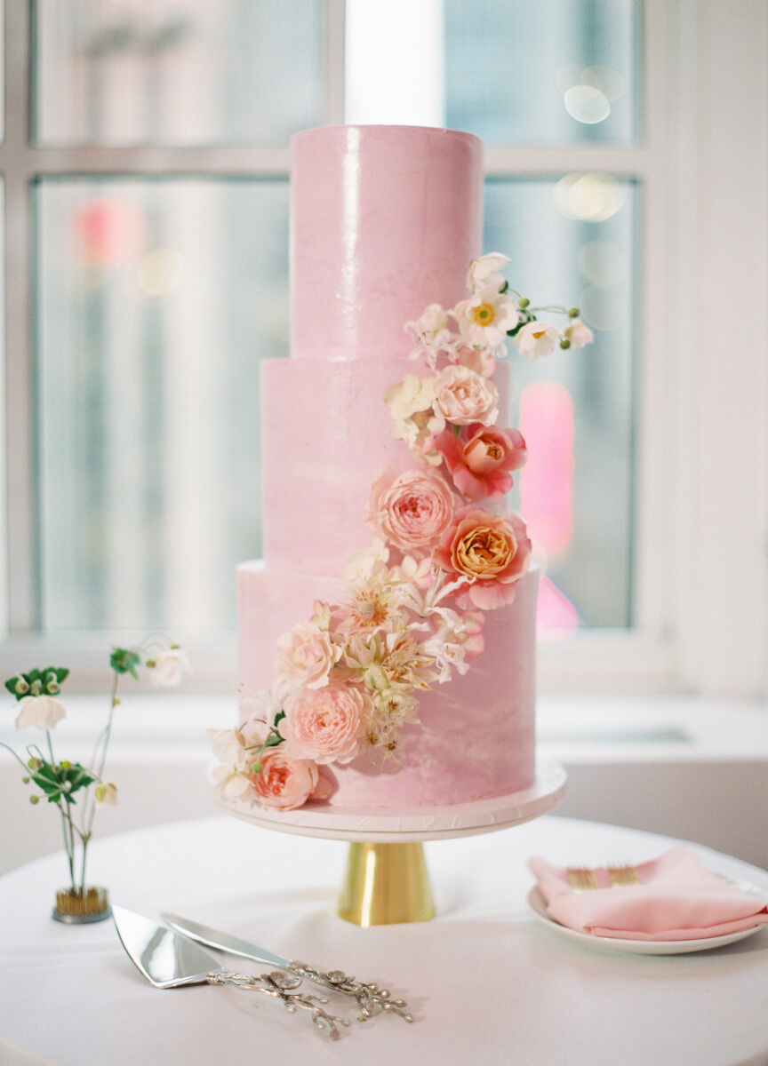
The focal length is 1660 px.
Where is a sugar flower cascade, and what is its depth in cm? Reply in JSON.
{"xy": [404, 560], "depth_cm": 131.4}
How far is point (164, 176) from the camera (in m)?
2.25
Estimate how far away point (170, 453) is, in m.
2.29
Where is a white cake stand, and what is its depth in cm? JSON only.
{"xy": [401, 842], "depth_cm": 134.5}
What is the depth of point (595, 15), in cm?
223.3
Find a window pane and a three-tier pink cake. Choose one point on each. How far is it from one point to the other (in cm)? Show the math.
Window pane: at (154, 393), depth ≈ 228.4 cm
Three-tier pink cake: at (343, 441), depth ≈ 136.2 cm
Offset in the image plane ≈ 30.5 cm
Depth offset = 228.4 - 136.2 = 92.2 cm
Distance = √(offset in the image plane² + depth offset²) = √(30.5² + 92.2²) = 97.1 cm
